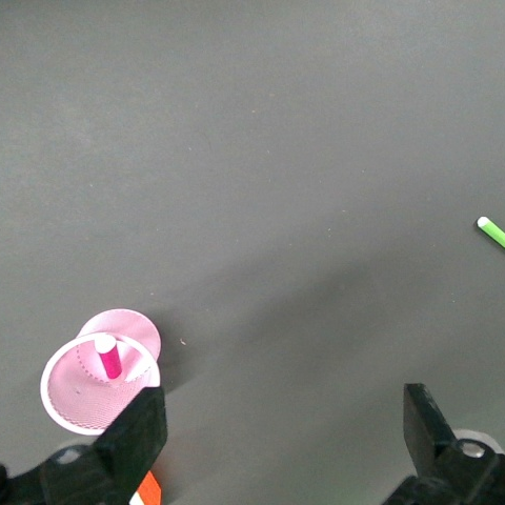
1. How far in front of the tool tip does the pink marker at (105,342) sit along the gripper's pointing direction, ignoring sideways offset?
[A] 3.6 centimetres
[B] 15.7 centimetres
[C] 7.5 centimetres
B
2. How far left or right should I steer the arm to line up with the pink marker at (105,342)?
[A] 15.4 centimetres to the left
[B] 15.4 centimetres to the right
A
